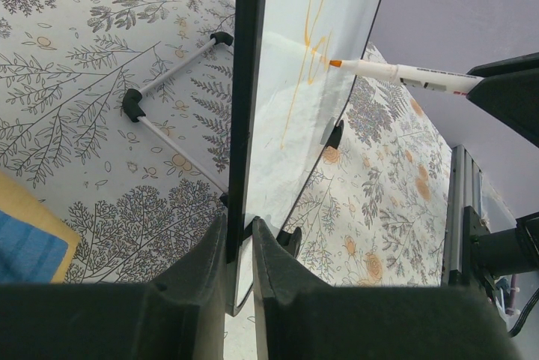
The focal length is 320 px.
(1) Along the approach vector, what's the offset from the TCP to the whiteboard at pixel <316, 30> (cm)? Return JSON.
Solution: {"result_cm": 4.6}
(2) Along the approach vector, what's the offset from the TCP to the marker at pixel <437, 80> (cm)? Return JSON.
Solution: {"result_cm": 6.9}
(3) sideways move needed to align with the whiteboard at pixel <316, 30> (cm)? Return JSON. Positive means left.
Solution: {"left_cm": -3.0}
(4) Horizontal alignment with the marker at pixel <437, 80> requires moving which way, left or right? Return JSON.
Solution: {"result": "right"}
